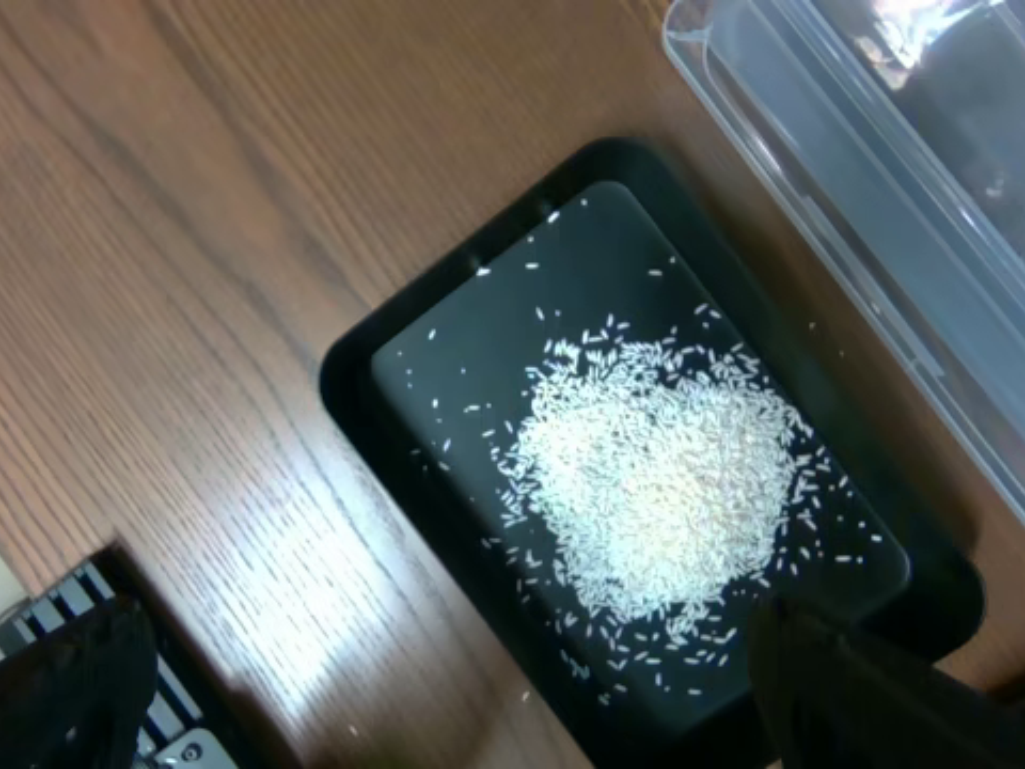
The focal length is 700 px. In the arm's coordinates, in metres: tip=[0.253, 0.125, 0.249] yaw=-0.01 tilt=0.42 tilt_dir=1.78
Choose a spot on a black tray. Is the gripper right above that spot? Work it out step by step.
Black tray: pixel (603, 246)
Spot straight below the gripper: (491, 431)
Gap right in the picture ≈ 0.053 m
Gap up in the picture ≈ 0.094 m
Picture right, in the arm's axes = (cos(yaw), sin(yaw)) = (cos(-0.01), sin(-0.01)) = (1.000, -0.010)
Picture up, in the arm's axes = (-sin(yaw), cos(yaw)) = (0.010, 1.000)
Move = gap right · picture right + gap up · picture up = 0.053 · (1.000, -0.010) + 0.094 · (0.010, 1.000) = (0.054, 0.093) m
Goal = tip + move = (0.253, 0.125) + (0.054, 0.093) = (0.307, 0.218) m
Distance to move = √(0.054² + 0.093²) = 0.108 m
Lined up (within 0.02 m)? 0.108 ≥ 0.02, so no
